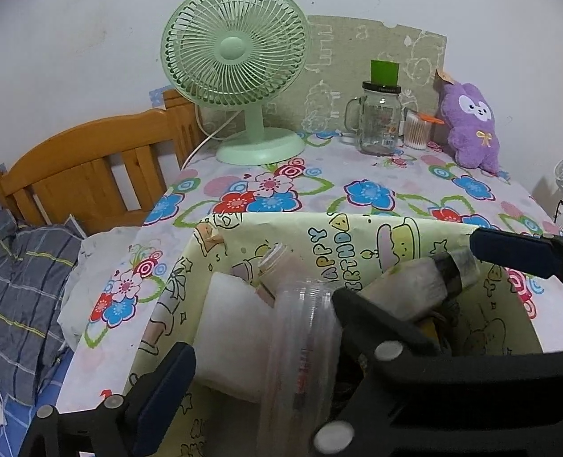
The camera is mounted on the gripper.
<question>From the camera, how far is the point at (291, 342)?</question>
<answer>Roughly 123 millimeters.</answer>
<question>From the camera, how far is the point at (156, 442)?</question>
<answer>Roughly 62 millimeters.</answer>
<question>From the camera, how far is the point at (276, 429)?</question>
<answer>Roughly 107 millimeters.</answer>
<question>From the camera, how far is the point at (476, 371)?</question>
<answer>Roughly 43 millimeters.</answer>
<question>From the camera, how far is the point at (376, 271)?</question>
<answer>Roughly 180 millimeters.</answer>
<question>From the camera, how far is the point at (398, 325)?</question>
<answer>Roughly 69 millimeters.</answer>
